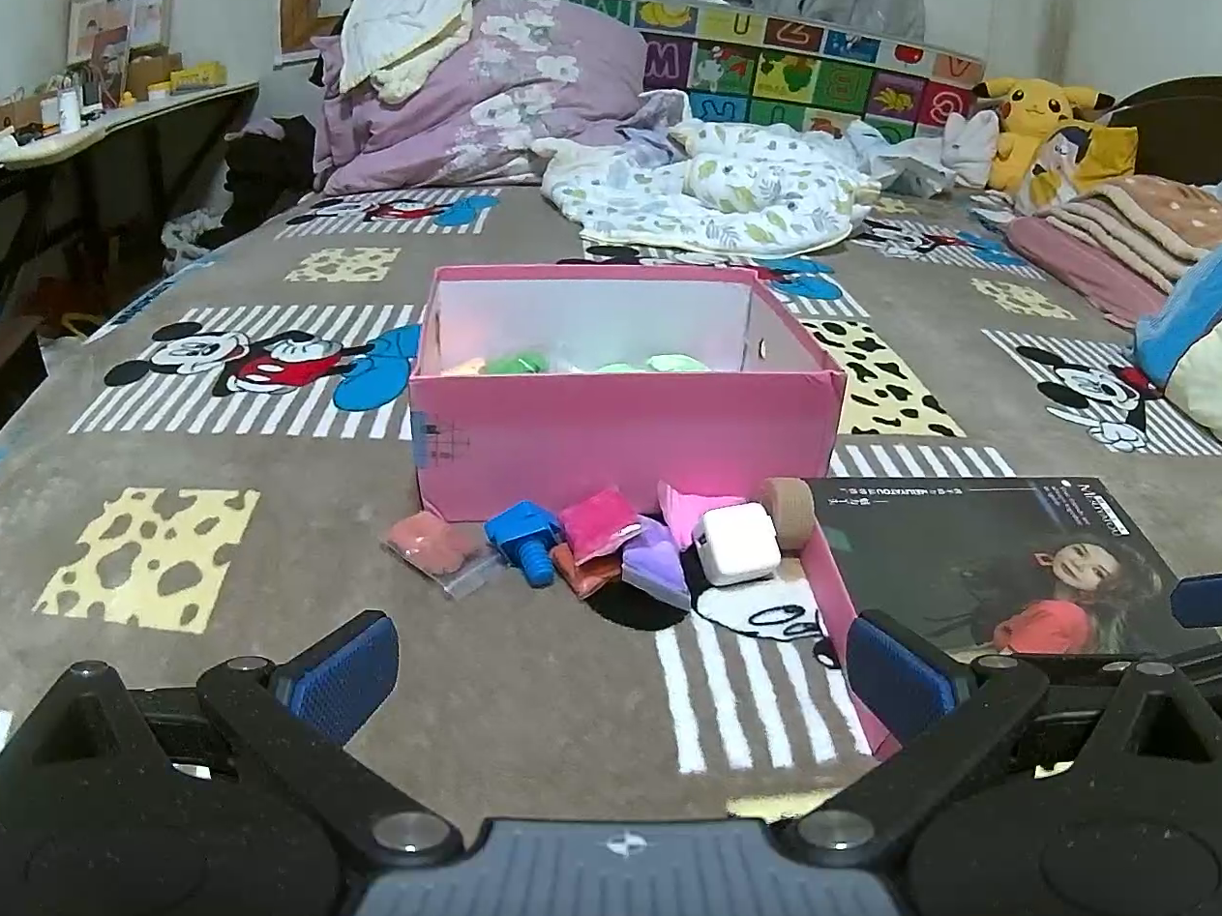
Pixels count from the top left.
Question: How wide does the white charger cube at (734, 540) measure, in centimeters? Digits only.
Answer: 5.0

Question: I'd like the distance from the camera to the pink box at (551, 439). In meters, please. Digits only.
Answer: 0.447

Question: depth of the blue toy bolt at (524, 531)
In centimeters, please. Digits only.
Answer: 42.2

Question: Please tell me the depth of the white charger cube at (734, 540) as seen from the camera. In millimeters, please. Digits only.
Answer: 433

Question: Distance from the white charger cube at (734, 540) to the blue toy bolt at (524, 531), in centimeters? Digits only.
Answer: 12.6

